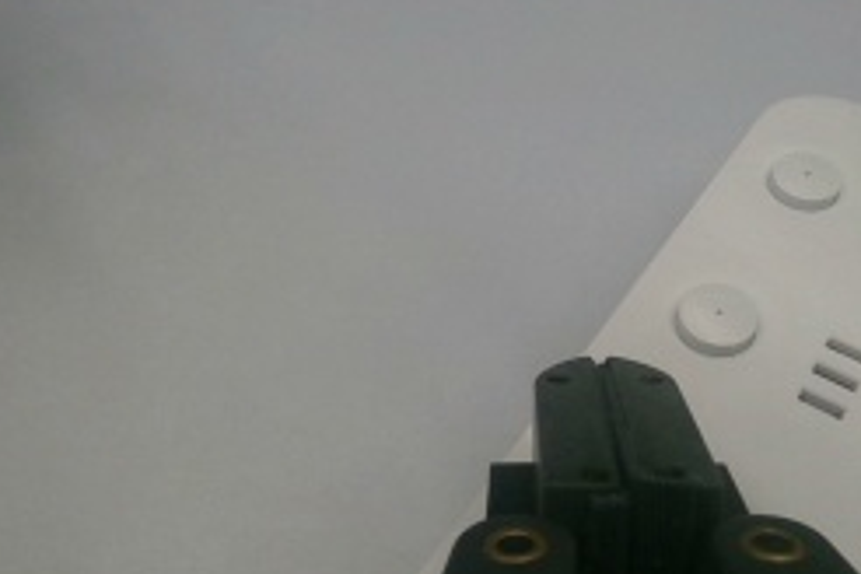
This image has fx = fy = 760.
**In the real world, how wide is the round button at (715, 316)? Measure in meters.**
0.014 m

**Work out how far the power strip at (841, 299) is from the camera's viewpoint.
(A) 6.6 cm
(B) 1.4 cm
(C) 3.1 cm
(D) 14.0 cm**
D

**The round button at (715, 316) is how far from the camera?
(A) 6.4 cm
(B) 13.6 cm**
B

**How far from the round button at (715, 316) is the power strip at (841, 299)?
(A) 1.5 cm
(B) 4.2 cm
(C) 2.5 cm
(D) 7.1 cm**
C

